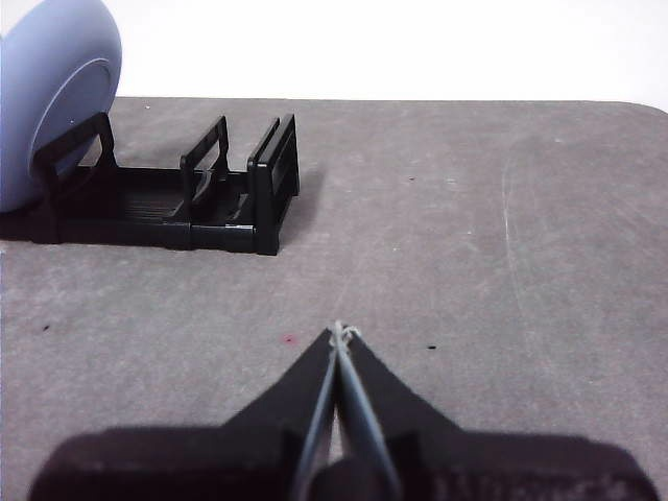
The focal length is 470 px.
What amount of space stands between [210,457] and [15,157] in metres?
0.363

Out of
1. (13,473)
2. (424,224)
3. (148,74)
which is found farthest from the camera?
(148,74)

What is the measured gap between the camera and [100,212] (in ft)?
1.372

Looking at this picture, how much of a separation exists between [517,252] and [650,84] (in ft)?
1.698

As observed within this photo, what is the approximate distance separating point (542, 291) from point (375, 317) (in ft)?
0.403

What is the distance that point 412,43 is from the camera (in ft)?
2.274

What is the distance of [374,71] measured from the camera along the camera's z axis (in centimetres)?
71.8

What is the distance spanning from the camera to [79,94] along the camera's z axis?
373 millimetres

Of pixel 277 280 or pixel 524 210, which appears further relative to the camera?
pixel 524 210

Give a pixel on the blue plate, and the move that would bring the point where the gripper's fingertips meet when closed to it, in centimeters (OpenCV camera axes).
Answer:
(52, 99), offset (-20.5, -13.2, 20.2)

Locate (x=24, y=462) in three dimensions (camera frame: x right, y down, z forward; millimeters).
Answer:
(-154, 104, 227)

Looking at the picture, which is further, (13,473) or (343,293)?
(343,293)

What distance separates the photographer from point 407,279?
1.152ft

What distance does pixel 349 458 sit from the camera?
4.17 inches

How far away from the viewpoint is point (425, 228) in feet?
1.353

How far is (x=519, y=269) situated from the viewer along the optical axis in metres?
0.358

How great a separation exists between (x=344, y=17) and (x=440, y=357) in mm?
564

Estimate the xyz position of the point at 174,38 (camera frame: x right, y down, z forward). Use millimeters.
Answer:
(-250, -315, 705)
